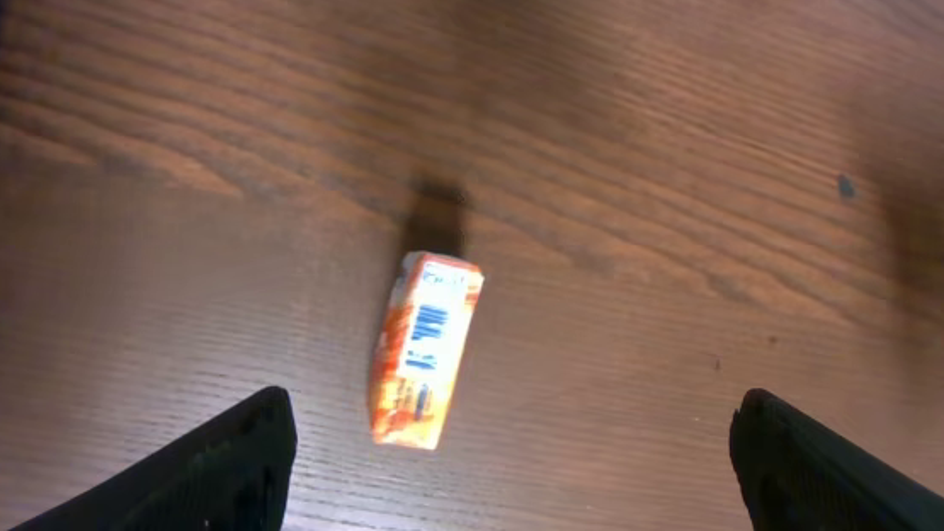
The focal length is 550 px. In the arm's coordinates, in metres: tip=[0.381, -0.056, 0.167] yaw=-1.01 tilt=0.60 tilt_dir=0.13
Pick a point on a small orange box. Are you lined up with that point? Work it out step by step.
Small orange box: pixel (439, 285)
Going straight down, the gripper lands at: (420, 337)
Error right in the picture ≈ 0.008 m
Error up in the picture ≈ 0.020 m
Picture right, in the arm's axes = (cos(yaw), sin(yaw)) = (cos(-1.01), sin(-1.01)) = (0.532, -0.847)
Picture up, in the arm's axes = (-sin(yaw), cos(yaw)) = (0.847, 0.532)
Move = error right × picture right + error up × picture up = 0.008 × (0.532, -0.847) + 0.020 × (0.847, 0.532) = (0.021, 0.004) m
Goal = tip + move = (0.381, -0.056) + (0.021, 0.004) = (0.402, -0.052) m
Length of the move = √(0.021² + 0.004²) = 0.021 m
Lined up (within 0.02 m)? 0.021 ≥ 0.02, so no
